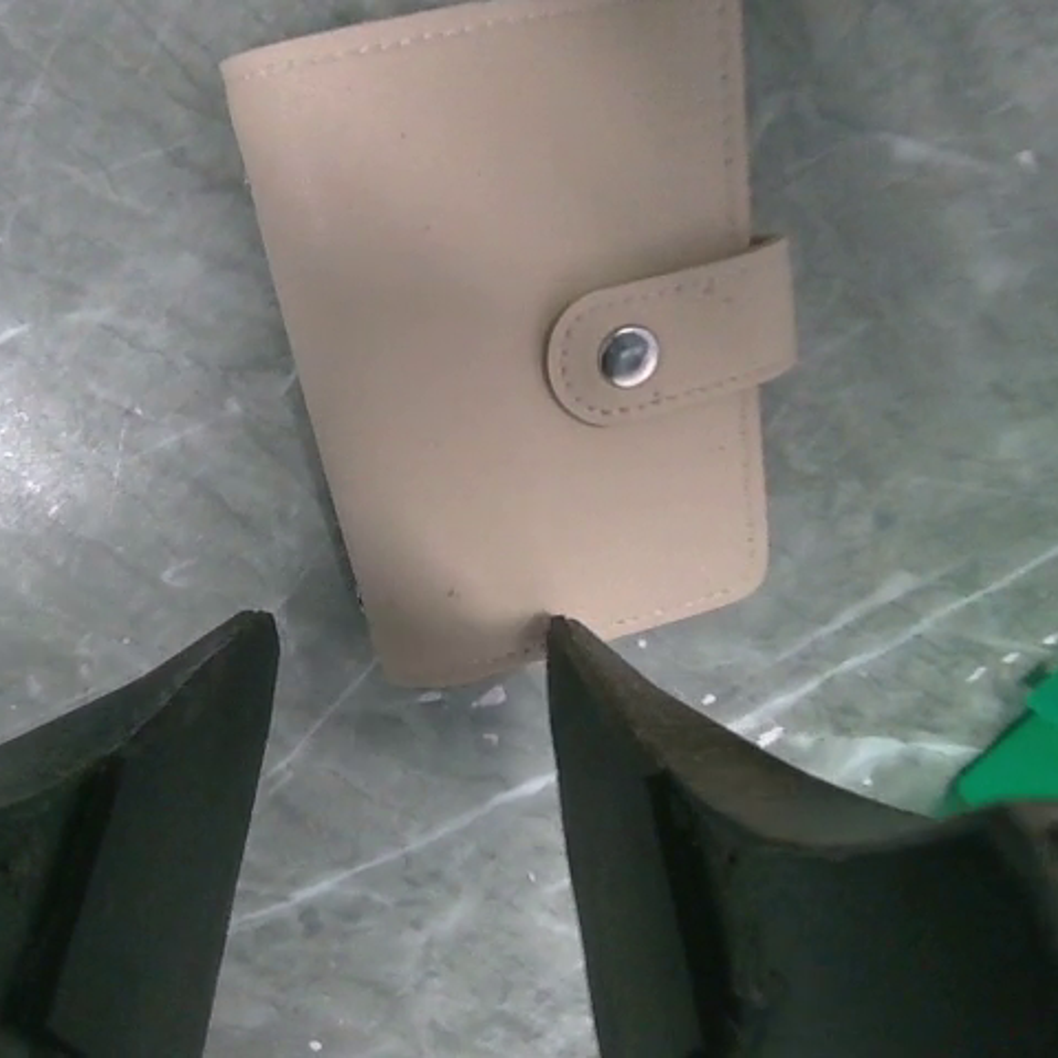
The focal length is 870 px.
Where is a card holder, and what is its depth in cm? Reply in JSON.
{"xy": [536, 307], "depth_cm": 13.3}
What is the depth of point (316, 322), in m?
0.131
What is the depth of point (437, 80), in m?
0.120
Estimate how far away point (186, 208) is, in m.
0.137
